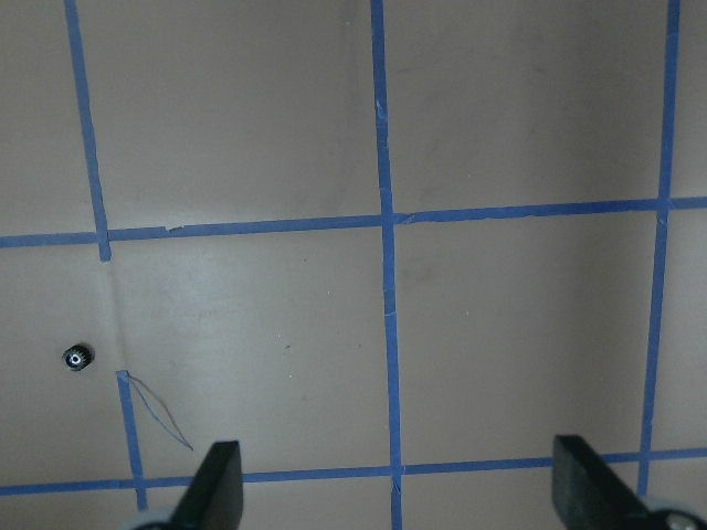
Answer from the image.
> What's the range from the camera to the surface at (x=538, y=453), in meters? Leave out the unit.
0.490
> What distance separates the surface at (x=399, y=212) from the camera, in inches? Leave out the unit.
17.4
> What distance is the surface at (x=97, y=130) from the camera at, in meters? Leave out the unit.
0.425
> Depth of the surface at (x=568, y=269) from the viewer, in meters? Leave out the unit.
0.454
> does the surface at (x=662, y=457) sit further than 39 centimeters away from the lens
yes
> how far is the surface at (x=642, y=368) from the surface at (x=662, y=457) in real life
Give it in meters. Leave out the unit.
0.097
